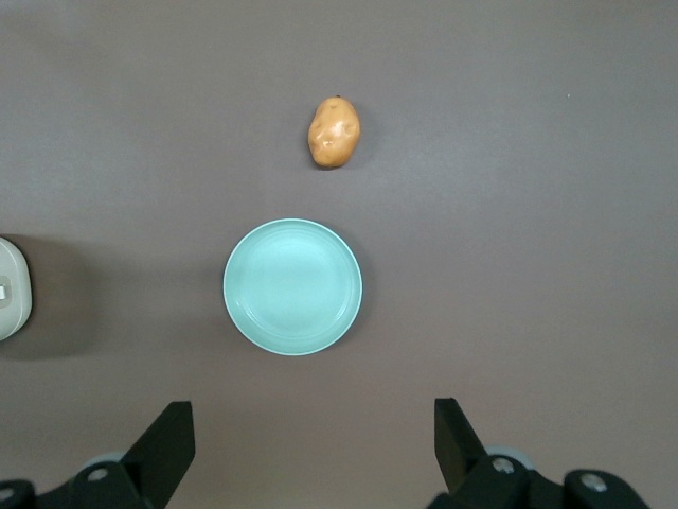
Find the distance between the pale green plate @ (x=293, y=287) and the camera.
59.4 centimetres

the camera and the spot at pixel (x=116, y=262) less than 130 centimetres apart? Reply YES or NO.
YES

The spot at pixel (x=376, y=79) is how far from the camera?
57.0 centimetres

